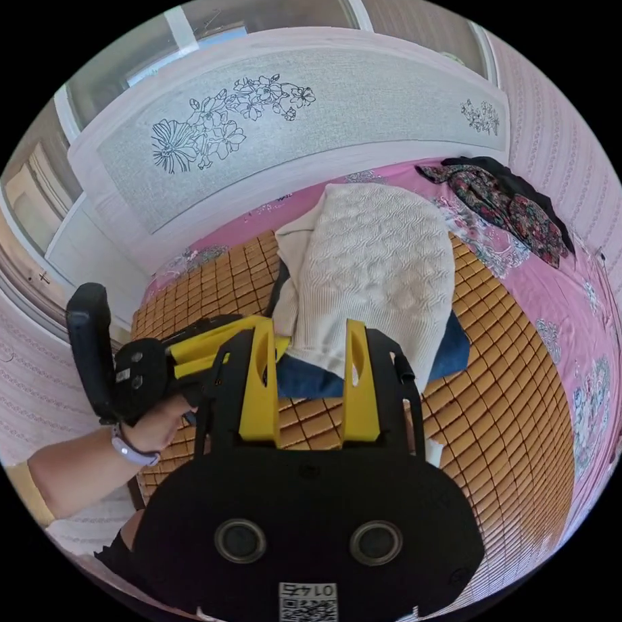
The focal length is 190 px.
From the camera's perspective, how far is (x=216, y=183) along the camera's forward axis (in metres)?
0.384

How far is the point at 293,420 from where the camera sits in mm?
217

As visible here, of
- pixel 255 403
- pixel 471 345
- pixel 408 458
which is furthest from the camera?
pixel 471 345

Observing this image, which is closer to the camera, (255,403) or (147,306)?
(255,403)

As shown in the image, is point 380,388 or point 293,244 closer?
point 380,388

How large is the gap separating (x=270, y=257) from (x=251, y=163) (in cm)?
26.6

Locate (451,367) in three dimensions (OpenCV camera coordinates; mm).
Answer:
(168, 65, 183)

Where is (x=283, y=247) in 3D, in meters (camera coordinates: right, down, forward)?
(-0.045, -0.104, 0.301)

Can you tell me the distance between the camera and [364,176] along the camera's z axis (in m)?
0.472

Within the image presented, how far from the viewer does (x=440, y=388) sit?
7.87 inches

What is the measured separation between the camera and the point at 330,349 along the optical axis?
7.81 inches

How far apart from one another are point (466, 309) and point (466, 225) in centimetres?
25.1

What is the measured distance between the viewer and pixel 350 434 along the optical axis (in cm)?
5.7

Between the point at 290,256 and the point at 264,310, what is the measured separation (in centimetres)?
9.9

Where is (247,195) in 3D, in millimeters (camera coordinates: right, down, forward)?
(-170, -308, 441)

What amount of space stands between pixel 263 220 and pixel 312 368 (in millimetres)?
401

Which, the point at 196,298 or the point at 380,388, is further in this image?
the point at 196,298

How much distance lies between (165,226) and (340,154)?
0.518 m

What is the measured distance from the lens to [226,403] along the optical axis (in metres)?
0.065

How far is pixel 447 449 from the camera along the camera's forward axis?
0.520 feet

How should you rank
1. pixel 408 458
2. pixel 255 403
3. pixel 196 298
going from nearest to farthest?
pixel 408 458
pixel 255 403
pixel 196 298

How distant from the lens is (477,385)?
18.7 cm

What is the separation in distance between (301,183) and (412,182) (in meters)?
0.327
